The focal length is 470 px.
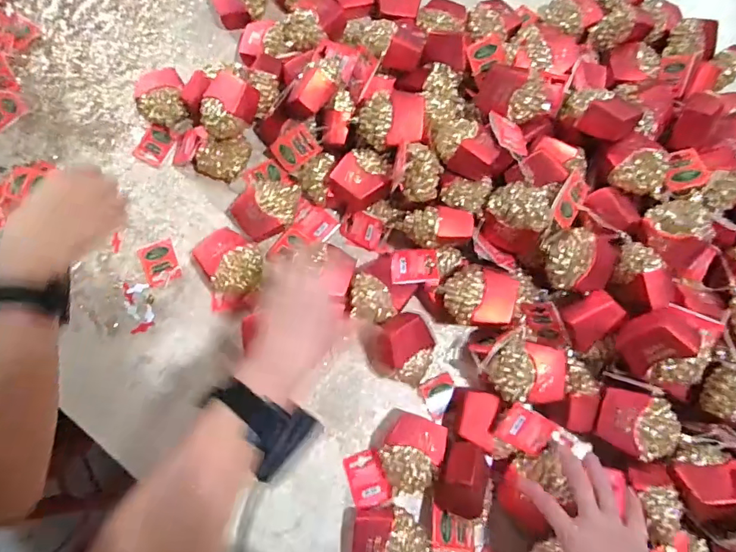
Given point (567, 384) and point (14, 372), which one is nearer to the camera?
point (14, 372)

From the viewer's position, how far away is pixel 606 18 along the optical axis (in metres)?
0.697

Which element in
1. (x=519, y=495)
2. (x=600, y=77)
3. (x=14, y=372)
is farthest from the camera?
(x=600, y=77)

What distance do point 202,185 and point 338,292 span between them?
251 mm

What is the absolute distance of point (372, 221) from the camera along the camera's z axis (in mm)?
623

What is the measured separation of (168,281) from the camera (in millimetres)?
619

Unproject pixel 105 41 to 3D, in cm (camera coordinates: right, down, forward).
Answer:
(-40.5, -36.2, 69.6)

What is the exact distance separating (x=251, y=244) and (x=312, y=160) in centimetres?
14.4

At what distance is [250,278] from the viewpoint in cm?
59.1

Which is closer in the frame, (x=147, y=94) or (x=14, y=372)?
(x=14, y=372)

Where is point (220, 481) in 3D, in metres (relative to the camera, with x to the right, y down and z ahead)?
(-0.115, 0.159, 0.370)

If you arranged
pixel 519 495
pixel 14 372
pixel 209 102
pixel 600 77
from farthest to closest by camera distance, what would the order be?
pixel 600 77
pixel 209 102
pixel 519 495
pixel 14 372

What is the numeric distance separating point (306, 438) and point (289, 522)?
0.609 feet

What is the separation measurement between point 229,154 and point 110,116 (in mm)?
206

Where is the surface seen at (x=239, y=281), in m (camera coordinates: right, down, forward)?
(-0.161, 0.006, 0.585)

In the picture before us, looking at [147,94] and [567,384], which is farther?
[147,94]

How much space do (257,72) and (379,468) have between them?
0.542m

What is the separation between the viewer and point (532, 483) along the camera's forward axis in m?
0.526

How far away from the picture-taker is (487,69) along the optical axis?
630 mm

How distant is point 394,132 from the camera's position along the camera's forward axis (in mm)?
586

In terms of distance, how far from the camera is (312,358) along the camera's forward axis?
595 mm

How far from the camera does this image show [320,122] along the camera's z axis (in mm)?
638

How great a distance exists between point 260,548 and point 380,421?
0.198 m
